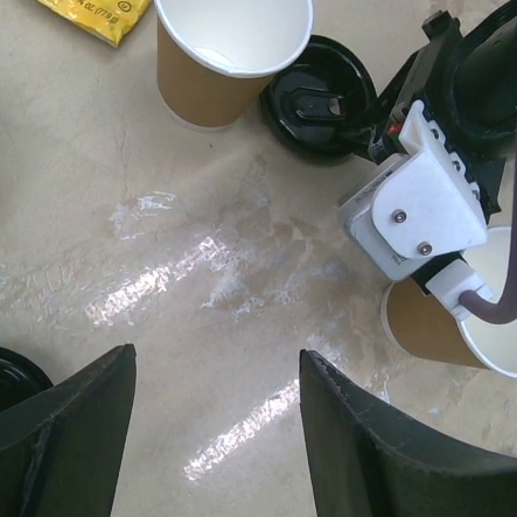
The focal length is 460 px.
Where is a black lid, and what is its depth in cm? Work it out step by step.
Position in the image: (309, 103)
Edge pixels: (286, 144), (360, 63)
Apparent size = sqrt((360 - 286)^2 + (144 - 63)^2) = 110 px
Physical size: about 8.3 cm
Distance from the camera = focal length * physical size / apparent size = 460 * 8.3 / 110 = 34.7 cm
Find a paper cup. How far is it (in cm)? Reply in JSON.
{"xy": [222, 46], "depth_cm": 31.5}
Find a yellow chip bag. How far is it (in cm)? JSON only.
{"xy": [107, 19], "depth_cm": 29.7}
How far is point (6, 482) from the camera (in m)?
0.064
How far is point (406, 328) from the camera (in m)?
0.304
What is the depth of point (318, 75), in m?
0.338
